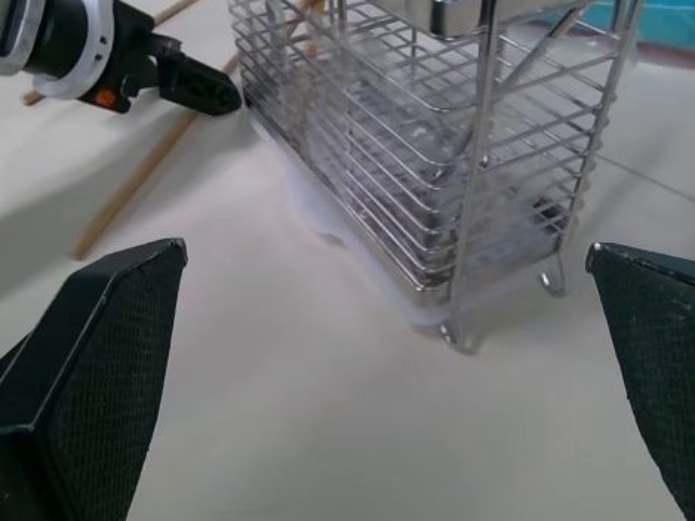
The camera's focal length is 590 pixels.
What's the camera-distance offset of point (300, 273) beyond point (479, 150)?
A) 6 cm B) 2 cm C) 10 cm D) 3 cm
C)
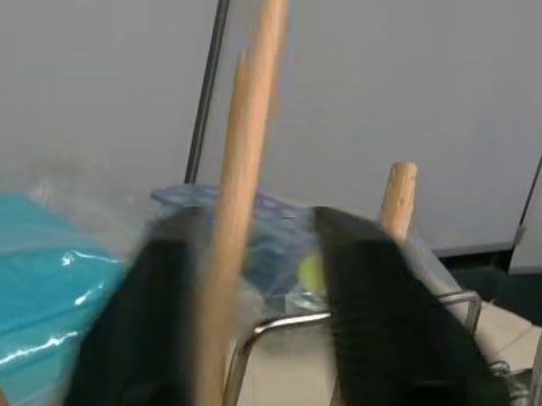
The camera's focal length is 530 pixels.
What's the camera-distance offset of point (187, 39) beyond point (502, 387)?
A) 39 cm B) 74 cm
B)
